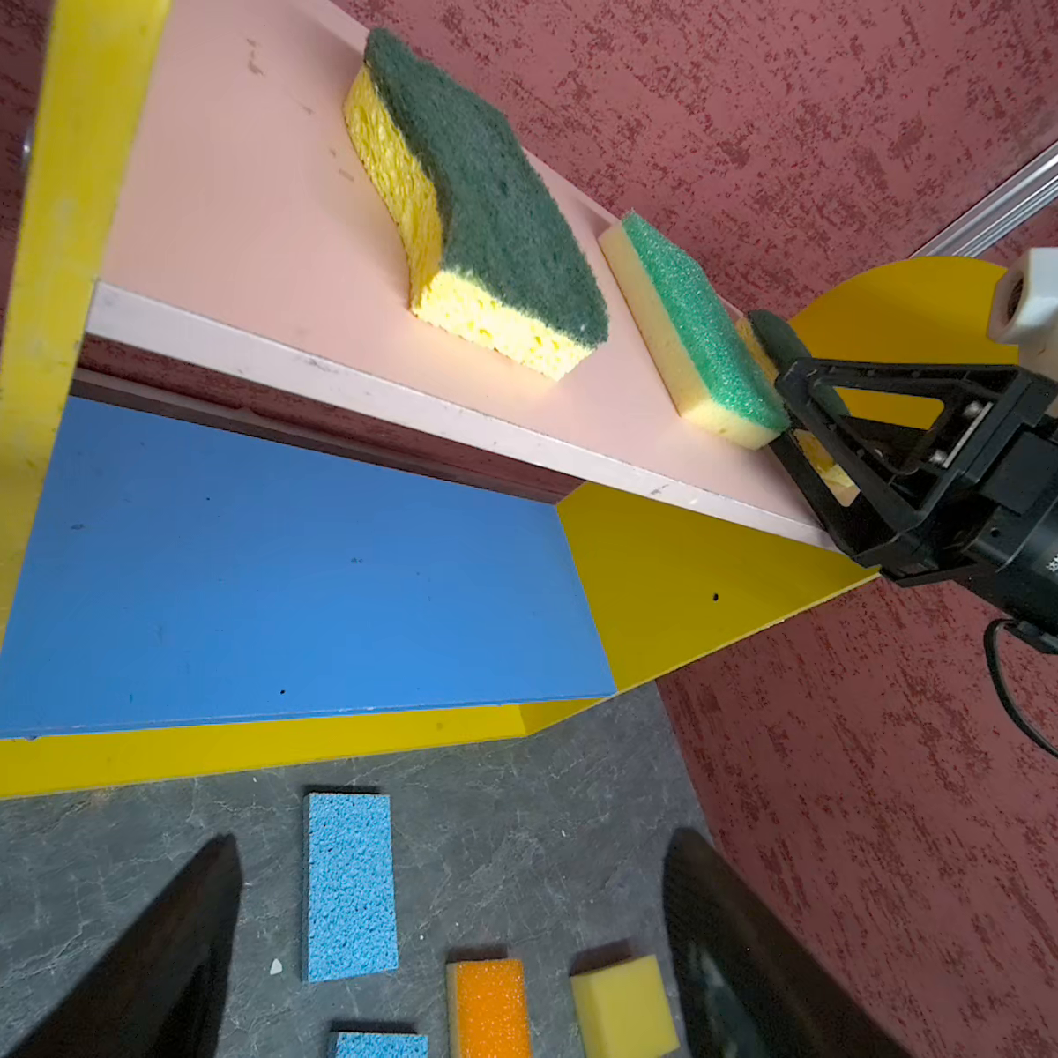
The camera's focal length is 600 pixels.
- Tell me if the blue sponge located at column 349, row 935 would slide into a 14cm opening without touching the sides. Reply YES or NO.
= YES
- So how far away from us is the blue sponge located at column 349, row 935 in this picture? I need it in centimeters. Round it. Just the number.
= 45
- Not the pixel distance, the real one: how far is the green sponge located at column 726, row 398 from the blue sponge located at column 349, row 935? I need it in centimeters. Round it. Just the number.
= 44
